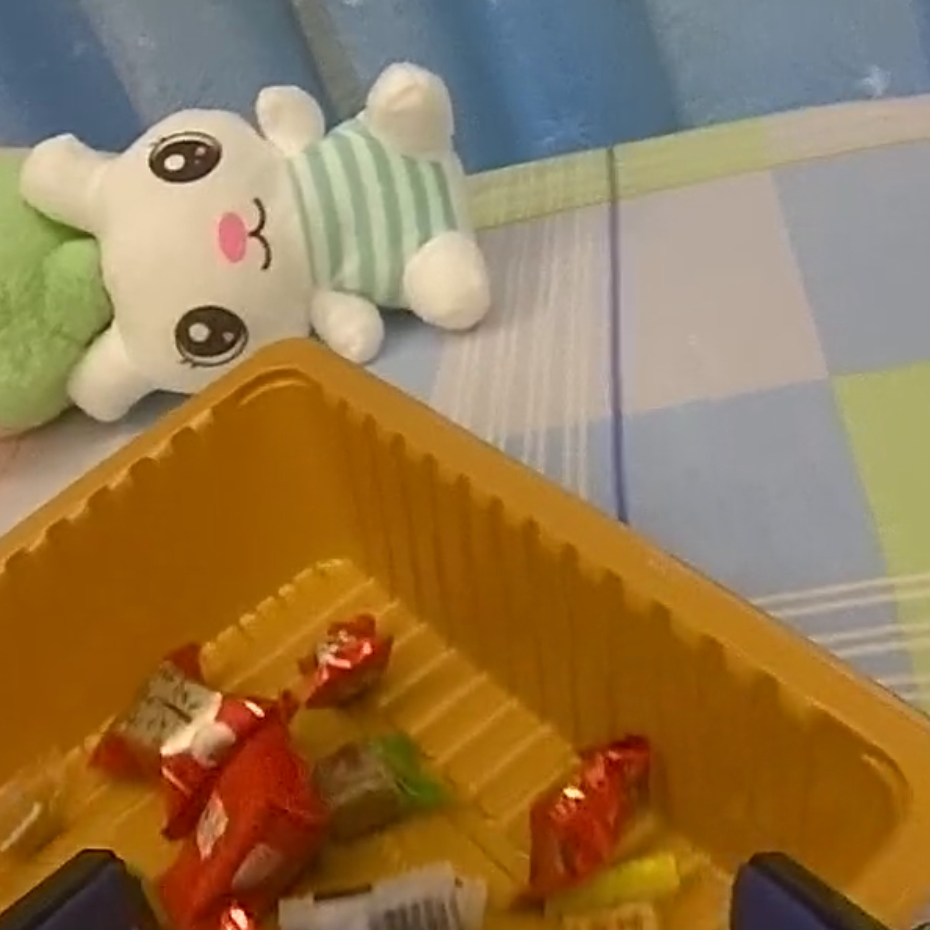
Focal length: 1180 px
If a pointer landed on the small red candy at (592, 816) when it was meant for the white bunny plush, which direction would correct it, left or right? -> left
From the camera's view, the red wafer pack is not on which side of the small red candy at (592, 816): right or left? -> right
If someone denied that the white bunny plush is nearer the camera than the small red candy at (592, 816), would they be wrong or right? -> right
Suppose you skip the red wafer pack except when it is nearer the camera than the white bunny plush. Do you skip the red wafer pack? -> no
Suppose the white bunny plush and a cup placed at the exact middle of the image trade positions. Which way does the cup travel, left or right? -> left
